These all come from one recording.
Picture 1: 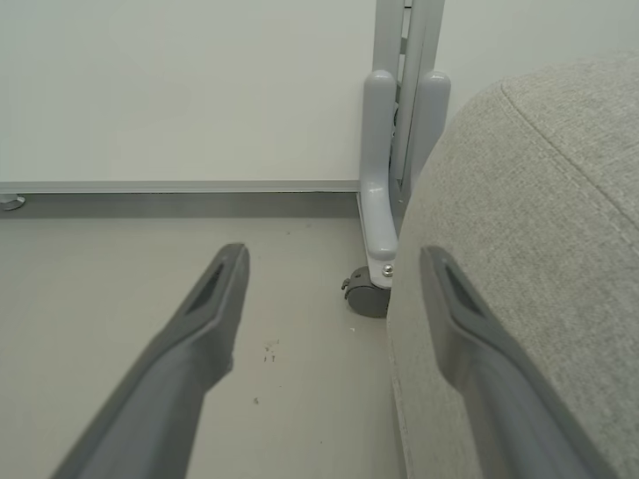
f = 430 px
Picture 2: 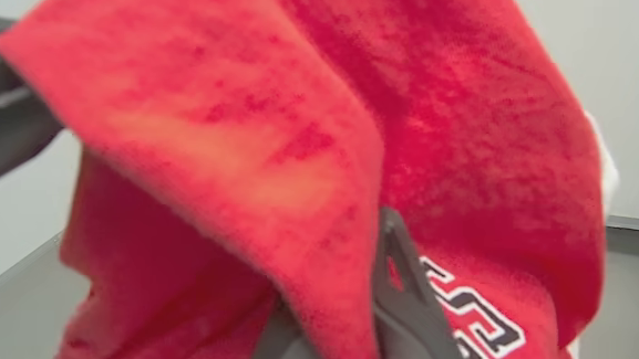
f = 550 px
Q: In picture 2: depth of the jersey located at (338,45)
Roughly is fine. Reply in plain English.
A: From the look of it, the jersey located at (338,45) is 102 millimetres from the camera.
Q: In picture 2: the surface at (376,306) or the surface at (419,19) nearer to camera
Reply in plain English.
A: Comparing how far the surface at (376,306) and the surface at (419,19) are from the camera, the nearer is the surface at (376,306).
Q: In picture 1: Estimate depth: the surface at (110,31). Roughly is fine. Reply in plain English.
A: The camera depth at the surface at (110,31) is 492 millimetres.
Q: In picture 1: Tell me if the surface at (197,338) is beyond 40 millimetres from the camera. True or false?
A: true
